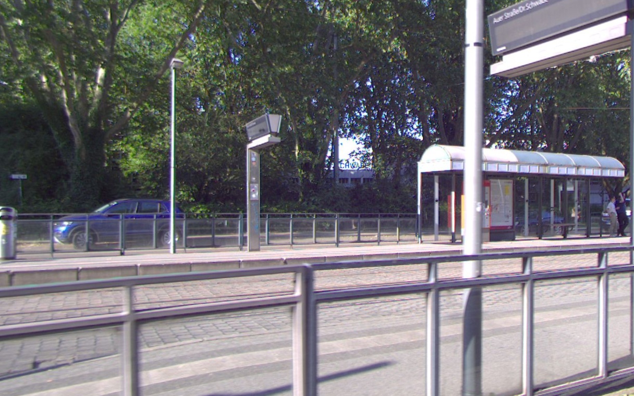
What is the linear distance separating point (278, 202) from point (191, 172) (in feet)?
16.2

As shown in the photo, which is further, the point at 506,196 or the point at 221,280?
the point at 506,196

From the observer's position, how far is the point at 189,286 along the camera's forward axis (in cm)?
950

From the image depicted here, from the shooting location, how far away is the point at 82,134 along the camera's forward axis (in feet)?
78.2

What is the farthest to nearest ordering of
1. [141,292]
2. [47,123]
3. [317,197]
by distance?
[317,197] > [47,123] > [141,292]

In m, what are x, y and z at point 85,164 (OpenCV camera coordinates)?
(-9.98, -1.38, 23.86)

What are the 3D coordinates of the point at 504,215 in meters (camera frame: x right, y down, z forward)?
(6.76, 0.60, 17.80)

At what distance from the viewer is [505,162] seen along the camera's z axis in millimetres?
15804

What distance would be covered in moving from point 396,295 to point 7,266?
7.01m

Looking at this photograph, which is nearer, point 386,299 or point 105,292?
point 386,299

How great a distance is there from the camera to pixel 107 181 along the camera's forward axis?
83.0 ft

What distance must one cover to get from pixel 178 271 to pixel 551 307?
754 centimetres

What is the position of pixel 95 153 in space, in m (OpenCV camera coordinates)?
(-9.77, -1.86, 24.31)

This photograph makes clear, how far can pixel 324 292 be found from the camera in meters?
8.68

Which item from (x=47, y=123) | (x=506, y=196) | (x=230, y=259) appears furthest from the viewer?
(x=47, y=123)

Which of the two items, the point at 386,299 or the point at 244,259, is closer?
the point at 386,299

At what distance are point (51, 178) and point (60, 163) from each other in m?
1.00

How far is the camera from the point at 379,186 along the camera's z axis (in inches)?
1166

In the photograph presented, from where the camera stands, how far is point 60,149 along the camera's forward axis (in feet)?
79.6

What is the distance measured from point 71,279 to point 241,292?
338 centimetres

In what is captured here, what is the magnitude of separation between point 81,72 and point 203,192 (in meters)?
9.50

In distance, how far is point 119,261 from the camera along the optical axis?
10.6 metres

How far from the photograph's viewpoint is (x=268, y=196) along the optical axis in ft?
97.3
